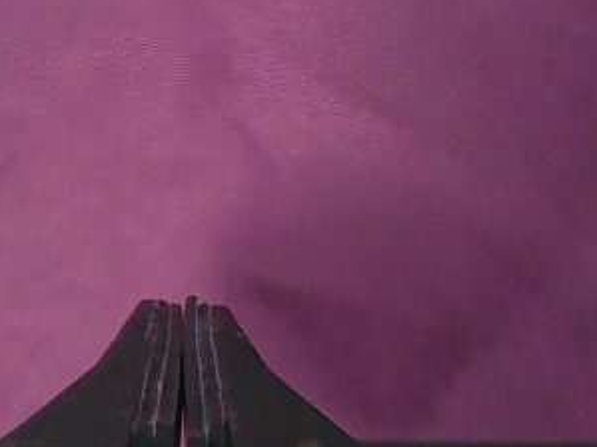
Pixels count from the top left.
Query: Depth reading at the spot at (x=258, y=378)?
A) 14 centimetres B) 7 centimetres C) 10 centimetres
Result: C
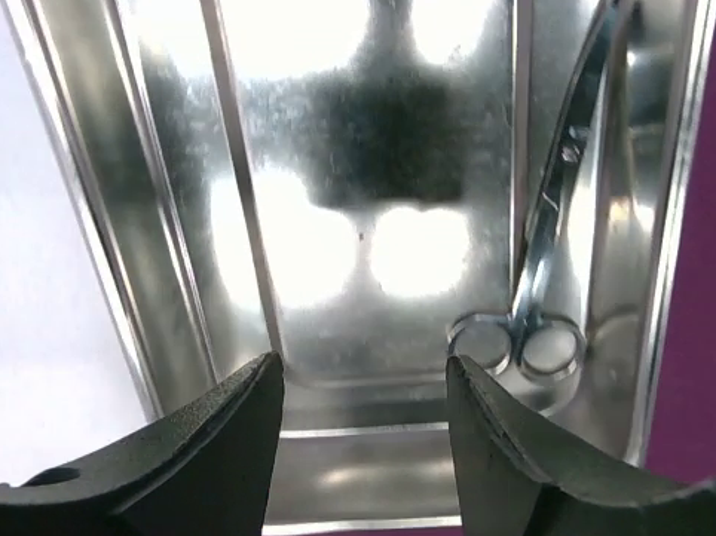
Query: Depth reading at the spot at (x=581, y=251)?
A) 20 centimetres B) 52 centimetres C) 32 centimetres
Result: A
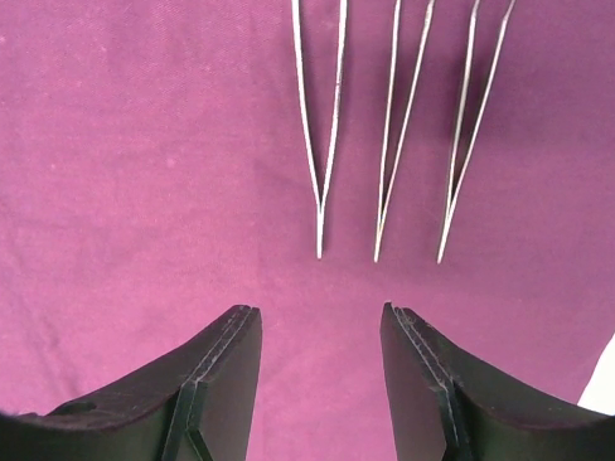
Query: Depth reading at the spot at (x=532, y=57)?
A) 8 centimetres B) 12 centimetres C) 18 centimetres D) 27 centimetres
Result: C
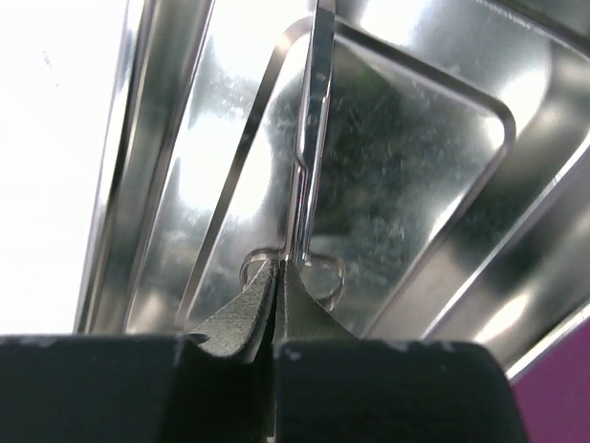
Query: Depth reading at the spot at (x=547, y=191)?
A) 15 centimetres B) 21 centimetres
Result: A
